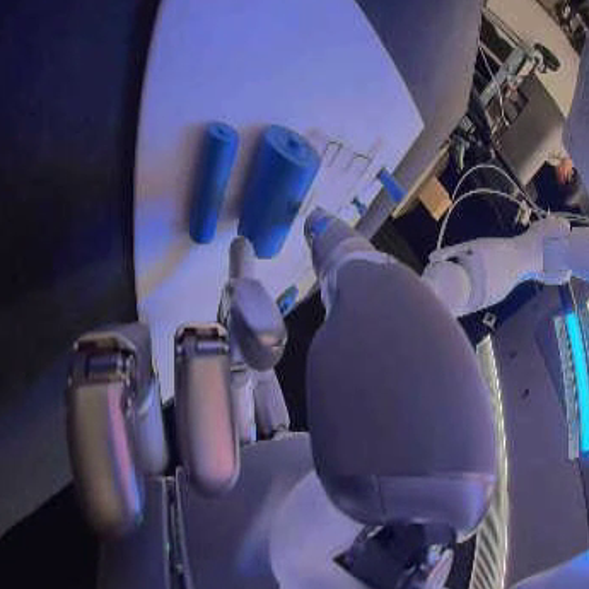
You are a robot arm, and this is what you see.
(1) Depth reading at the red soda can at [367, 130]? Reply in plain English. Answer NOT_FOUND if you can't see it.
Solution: NOT_FOUND
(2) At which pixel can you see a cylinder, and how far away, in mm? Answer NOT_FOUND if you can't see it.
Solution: [277, 190], 111 millimeters
